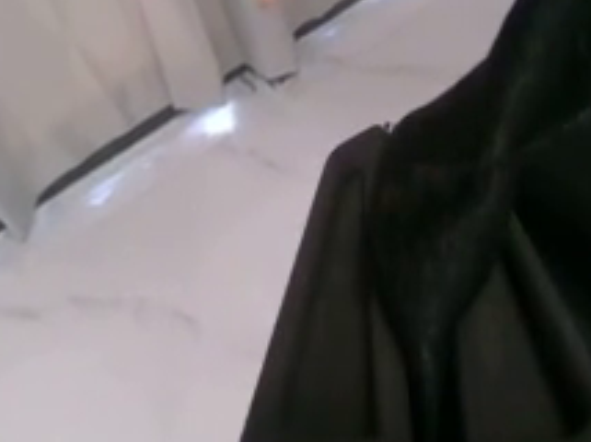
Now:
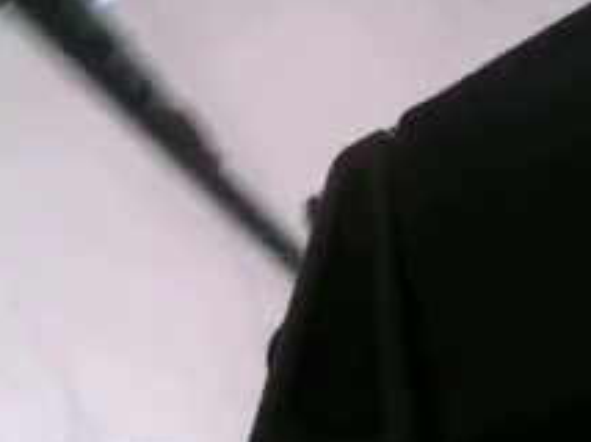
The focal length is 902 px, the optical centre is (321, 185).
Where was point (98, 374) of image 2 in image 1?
out of view
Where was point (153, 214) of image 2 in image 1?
out of view
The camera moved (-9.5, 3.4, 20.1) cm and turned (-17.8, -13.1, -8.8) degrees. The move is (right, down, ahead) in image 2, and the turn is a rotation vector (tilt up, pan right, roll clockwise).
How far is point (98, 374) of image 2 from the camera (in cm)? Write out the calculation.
Same point in image 1: out of view, so can't triangulate
Estimated depth ≈ 112.3 cm
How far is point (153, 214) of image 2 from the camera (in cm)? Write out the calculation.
Same point in image 1: out of view, so can't triangulate
Estimated depth ≈ 120.0 cm
